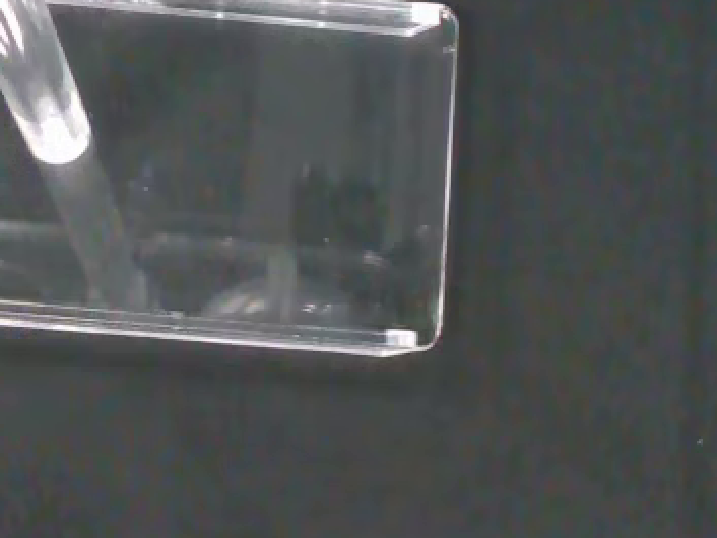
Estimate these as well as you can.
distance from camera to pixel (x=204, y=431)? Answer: 29.7 centimetres
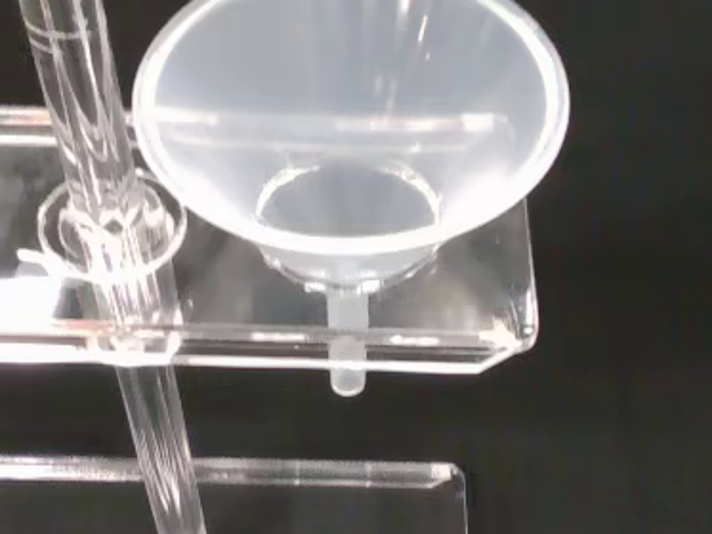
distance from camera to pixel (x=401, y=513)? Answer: 43.0 centimetres
